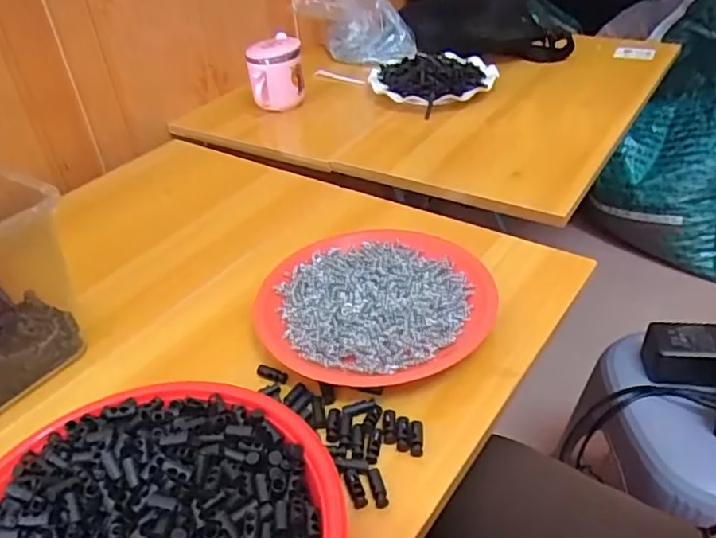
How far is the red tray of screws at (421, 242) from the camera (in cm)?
51.0
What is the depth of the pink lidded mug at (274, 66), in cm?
89.8
